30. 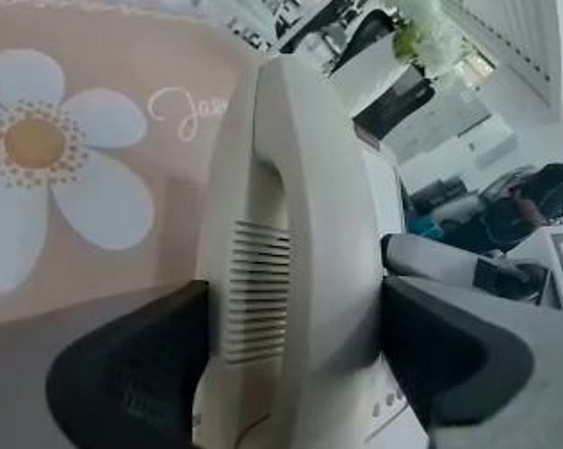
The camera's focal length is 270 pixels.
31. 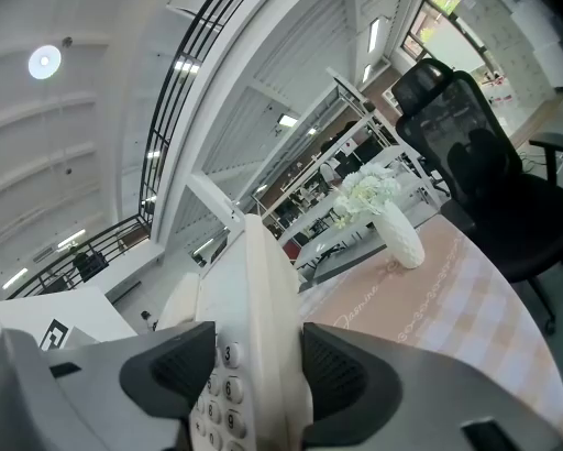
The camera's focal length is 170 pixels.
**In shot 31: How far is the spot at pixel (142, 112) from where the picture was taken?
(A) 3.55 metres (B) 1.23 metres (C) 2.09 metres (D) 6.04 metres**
(A)

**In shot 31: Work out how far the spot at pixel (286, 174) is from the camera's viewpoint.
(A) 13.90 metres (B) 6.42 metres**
(B)

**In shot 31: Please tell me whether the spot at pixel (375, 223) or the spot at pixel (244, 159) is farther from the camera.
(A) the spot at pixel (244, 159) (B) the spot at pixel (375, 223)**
(A)

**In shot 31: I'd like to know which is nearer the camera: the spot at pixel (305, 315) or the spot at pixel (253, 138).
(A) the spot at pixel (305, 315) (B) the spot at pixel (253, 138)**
(A)

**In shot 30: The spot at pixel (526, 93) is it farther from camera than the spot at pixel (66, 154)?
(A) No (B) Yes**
(B)

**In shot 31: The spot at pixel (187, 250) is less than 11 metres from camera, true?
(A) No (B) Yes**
(B)

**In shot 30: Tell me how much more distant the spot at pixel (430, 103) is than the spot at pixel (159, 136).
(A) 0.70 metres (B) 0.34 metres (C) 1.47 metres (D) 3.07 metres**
(D)

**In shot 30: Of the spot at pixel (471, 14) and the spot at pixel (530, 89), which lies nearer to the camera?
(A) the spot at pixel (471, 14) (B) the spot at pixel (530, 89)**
(B)

